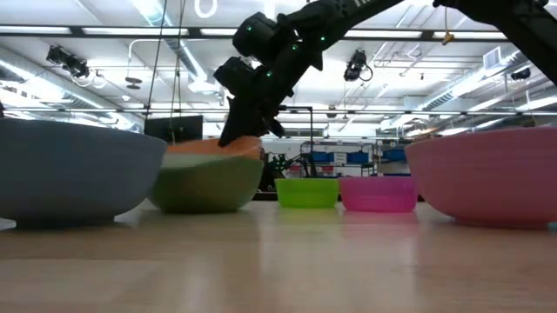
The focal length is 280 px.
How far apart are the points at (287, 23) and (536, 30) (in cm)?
34.4
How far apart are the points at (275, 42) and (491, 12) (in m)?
0.324
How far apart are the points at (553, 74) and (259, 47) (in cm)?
42.8
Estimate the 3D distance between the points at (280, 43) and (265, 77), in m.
0.082
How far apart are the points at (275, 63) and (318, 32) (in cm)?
8.1
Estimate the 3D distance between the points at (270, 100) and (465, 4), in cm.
34.0
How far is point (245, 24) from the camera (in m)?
0.471
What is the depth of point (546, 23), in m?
0.384
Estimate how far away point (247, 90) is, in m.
0.385
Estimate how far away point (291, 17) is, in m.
0.439
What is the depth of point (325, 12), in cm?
43.4
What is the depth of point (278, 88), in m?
0.451
